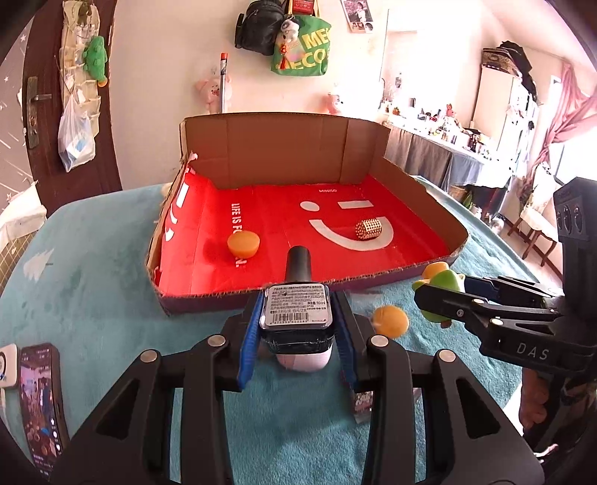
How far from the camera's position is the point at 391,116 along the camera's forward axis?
4.757 ft

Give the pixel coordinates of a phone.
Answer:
[40, 402]

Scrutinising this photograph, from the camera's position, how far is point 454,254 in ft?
0.793

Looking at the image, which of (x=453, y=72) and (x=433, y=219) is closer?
(x=433, y=219)

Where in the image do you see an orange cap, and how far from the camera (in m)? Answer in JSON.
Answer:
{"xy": [243, 243], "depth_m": 0.260}

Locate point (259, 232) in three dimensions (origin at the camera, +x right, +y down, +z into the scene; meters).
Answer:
(-0.049, -0.008, 0.305)

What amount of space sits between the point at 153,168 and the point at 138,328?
1381mm

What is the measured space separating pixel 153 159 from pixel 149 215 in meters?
1.165

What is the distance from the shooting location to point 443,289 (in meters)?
0.129

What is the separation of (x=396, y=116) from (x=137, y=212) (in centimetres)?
172.9

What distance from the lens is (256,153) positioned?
0.373 m

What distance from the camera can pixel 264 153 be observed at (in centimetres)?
37.8

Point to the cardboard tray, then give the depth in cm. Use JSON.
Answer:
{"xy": [459, 232], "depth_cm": 25.4}

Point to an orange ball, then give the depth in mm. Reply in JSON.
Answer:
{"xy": [390, 320], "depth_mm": 196}

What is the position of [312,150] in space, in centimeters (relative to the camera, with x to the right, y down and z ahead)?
(2.8, -15.9, 39.5)

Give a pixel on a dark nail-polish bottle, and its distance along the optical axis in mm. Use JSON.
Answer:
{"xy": [296, 317], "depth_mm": 101}

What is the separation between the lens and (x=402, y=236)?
1.088ft

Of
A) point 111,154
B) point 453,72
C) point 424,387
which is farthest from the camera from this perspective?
point 453,72

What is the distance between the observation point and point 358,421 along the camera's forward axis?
13.2 centimetres

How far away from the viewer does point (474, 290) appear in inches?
5.68

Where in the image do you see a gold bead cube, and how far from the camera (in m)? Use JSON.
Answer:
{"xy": [368, 230], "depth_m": 0.302}

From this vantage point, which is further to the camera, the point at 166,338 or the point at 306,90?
the point at 306,90

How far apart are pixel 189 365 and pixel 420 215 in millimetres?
360
